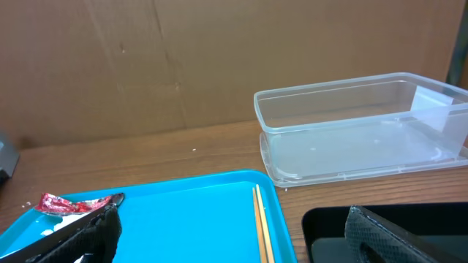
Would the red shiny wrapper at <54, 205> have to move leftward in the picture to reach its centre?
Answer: no
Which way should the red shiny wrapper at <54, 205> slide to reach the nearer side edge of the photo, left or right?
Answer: left
